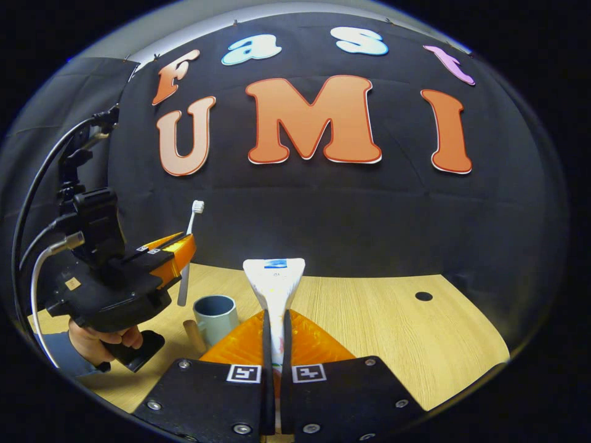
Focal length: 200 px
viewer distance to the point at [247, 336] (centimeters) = 9.5
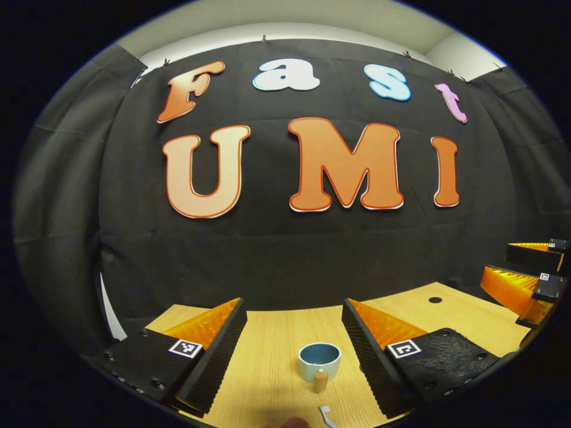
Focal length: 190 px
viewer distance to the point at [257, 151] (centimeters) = 50.0
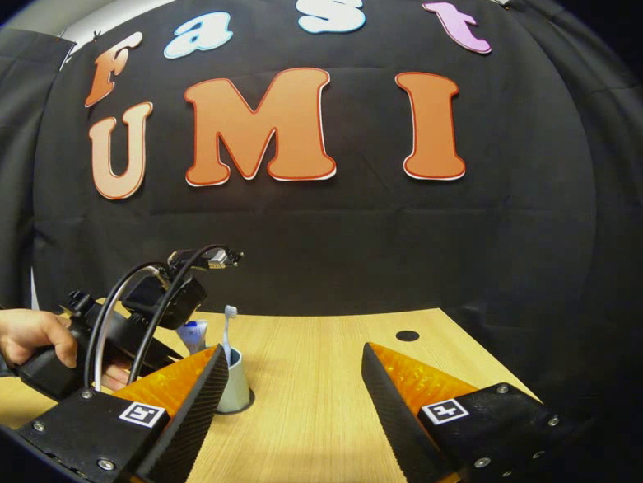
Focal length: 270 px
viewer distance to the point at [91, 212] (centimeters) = 61.2
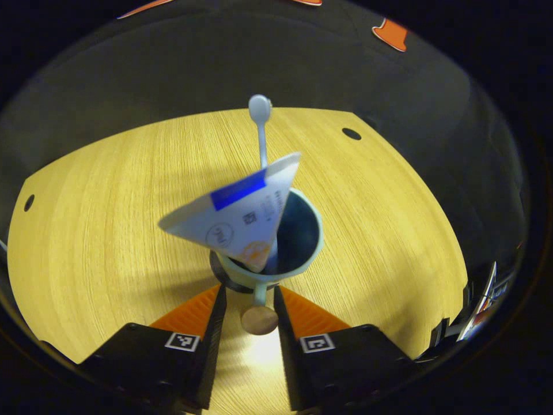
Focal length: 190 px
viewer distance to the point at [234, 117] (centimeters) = 37.6
